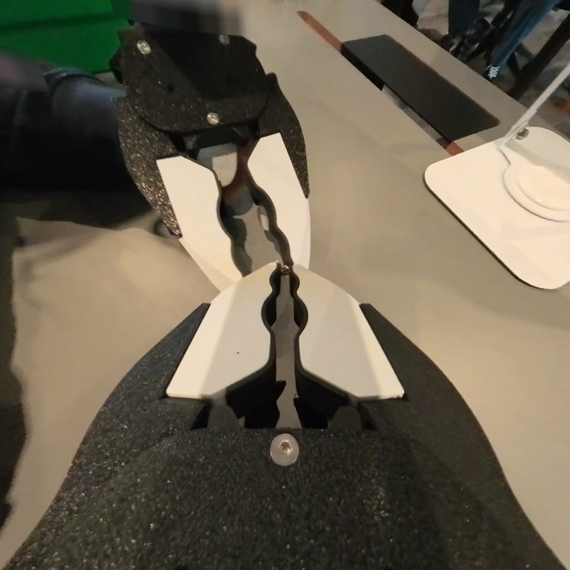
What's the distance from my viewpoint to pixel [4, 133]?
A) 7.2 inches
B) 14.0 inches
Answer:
A
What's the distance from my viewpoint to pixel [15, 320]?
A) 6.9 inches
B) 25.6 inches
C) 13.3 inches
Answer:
A
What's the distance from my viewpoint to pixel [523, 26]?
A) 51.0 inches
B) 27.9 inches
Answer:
A
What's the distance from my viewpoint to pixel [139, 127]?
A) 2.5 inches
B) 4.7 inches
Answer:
B
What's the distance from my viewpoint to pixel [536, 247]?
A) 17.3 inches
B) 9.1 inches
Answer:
B
